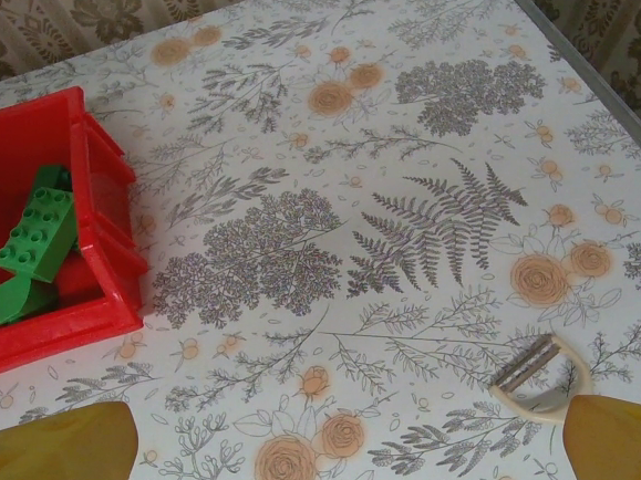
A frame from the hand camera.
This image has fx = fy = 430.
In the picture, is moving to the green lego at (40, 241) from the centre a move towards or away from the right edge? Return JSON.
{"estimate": "away from"}
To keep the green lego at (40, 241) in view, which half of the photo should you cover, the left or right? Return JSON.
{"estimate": "right"}
